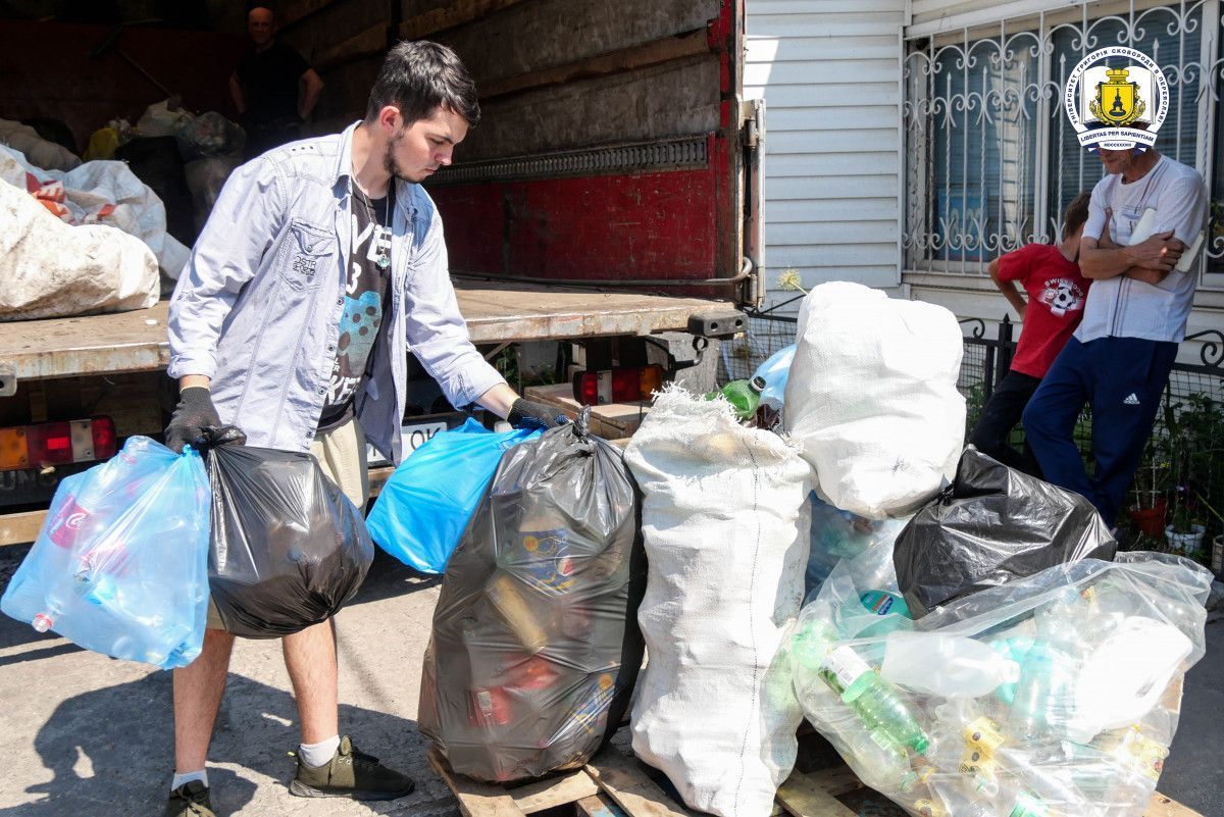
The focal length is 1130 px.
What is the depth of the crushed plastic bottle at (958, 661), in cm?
215.6
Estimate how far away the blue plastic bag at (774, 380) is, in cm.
284.6
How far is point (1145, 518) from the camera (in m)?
4.531
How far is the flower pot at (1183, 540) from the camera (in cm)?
441.4
